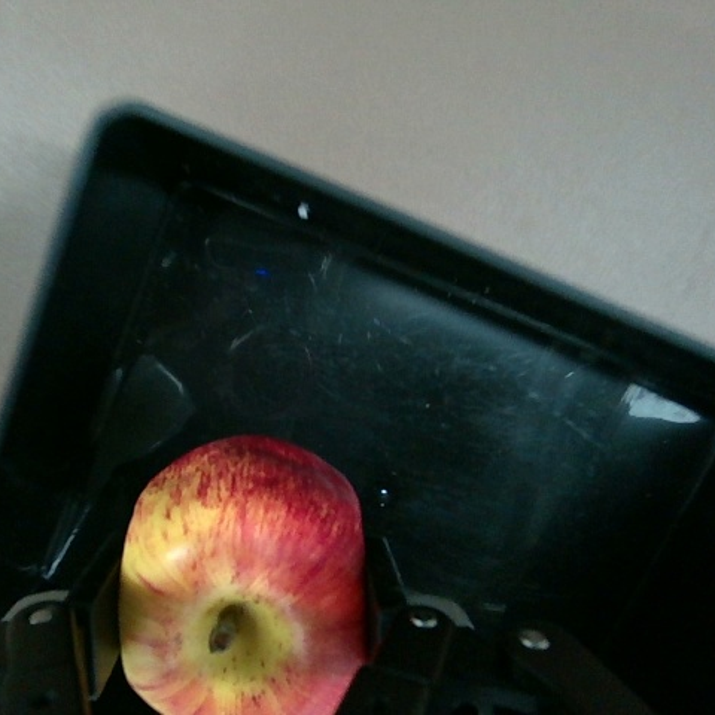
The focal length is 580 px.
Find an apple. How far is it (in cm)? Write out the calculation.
Position in the image: (243, 575)
Opposite edges: (119, 575), (364, 575)
Apparent span = 364 - 119 = 245 px
Real span ~ 5.7 cm
Distance = focal length * real span / apparent span = 580 * 5.7 / 245 = 13.5 cm
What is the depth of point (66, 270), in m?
0.185
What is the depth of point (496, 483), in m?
0.293
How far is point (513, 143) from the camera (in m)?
0.262
